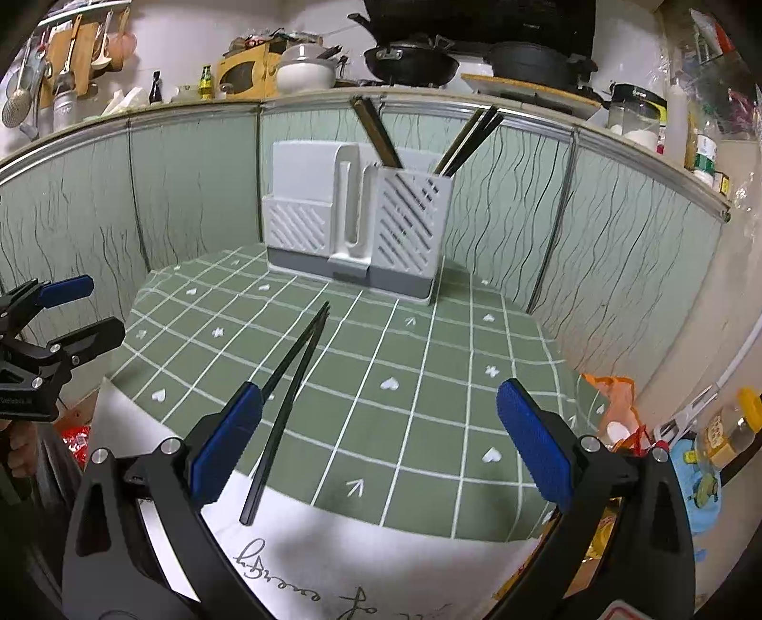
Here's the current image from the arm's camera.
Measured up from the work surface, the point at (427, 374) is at zero centimetres.
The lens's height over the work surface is twenty centimetres.
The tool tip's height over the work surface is ten centimetres.
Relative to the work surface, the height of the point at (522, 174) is sixteen centimetres.
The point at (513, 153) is twenty centimetres above the work surface.
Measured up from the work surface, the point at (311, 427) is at zero centimetres.
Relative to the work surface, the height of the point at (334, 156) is seventeen centimetres.
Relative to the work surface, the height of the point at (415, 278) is three centimetres.
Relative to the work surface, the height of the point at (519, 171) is seventeen centimetres.
